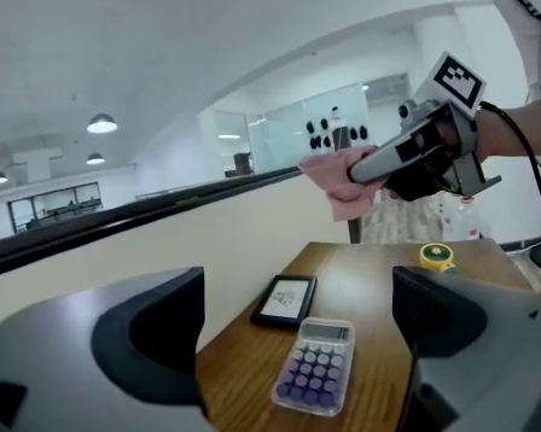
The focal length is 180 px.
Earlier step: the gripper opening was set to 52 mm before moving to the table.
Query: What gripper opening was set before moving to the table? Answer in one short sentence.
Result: The gripper opening was set to 52 mm.
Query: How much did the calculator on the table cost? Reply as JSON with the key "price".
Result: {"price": "can't tell from the photo"}
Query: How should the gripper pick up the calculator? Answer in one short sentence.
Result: Grip it gently by its two long sides, without pressing the keys.
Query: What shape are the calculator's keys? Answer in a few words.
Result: Round.
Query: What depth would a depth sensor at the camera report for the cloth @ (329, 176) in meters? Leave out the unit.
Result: 0.18
